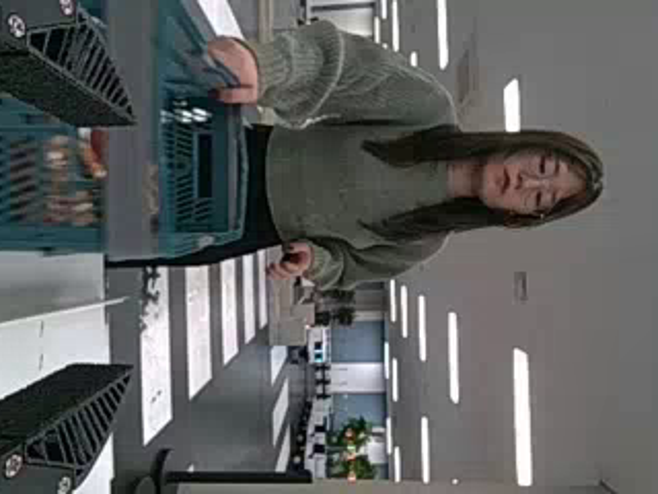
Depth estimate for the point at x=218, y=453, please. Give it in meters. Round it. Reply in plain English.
Close to 3.8 meters.
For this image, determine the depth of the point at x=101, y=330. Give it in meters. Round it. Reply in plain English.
Roughly 0.6 meters from the viewpoint.
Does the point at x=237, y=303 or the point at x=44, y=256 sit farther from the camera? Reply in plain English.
Looks like the point at x=237, y=303.
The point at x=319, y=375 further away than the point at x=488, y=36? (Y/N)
Y
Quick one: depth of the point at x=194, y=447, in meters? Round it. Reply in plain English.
I'd estimate 3.2 meters.
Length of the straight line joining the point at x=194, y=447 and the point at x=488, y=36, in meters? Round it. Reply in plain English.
They're about 4.8 meters apart.
